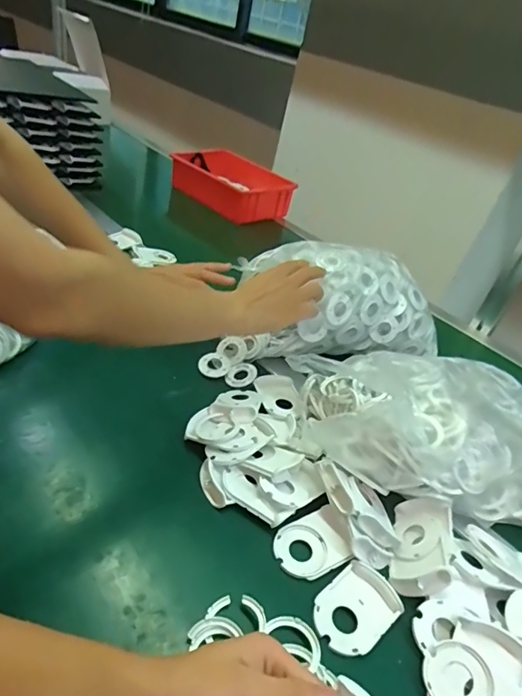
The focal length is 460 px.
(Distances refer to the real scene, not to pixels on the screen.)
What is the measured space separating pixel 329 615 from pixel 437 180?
185.7 centimetres

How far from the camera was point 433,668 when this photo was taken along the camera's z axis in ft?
1.213

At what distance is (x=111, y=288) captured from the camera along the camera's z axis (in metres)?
0.354

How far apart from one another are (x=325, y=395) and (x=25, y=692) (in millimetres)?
422

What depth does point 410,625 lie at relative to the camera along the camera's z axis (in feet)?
1.301

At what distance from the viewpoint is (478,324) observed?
3.153 feet

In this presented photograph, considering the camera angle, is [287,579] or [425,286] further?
[425,286]

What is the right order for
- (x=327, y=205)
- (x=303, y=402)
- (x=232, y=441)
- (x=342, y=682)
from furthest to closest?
(x=327, y=205)
(x=303, y=402)
(x=232, y=441)
(x=342, y=682)

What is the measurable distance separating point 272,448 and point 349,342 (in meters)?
0.246

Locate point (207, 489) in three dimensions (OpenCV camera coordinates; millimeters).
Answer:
(-57, 151, 473)

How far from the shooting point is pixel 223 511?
462 mm

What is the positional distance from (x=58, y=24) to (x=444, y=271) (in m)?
1.926

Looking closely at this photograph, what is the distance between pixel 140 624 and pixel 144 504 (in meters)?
0.116

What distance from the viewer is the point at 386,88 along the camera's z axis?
1.622m

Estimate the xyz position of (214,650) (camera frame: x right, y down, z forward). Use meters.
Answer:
(-0.030, 0.193, 0.277)

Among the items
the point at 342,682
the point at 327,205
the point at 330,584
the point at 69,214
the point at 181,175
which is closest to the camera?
the point at 342,682

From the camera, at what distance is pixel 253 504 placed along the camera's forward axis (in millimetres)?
462

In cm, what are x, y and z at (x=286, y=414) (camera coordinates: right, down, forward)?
(3.3, 8.8, 58.8)

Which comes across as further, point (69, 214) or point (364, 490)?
point (69, 214)

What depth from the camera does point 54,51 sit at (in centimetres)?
200.6

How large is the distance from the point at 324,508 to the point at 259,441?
102 millimetres

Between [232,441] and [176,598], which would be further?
[232,441]

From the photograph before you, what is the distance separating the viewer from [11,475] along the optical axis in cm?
43.6
